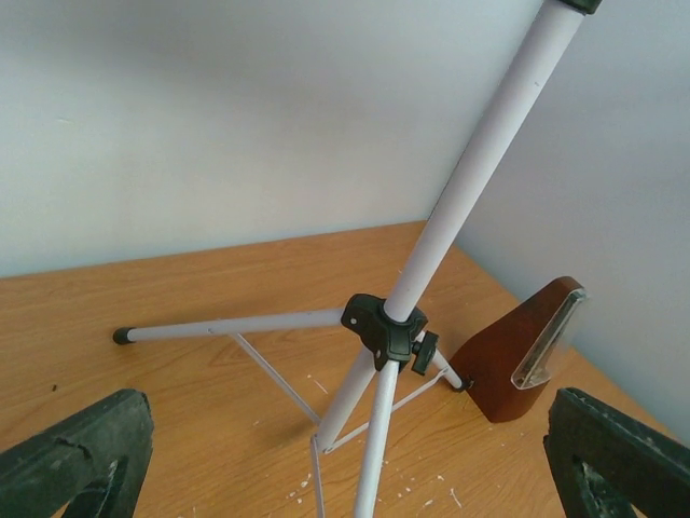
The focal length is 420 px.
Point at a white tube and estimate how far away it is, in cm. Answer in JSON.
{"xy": [554, 27], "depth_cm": 18.5}
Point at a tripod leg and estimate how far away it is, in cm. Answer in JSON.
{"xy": [327, 317], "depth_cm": 31.6}
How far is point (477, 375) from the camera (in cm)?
57.0
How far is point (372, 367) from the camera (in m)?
0.305
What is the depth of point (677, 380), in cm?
67.7
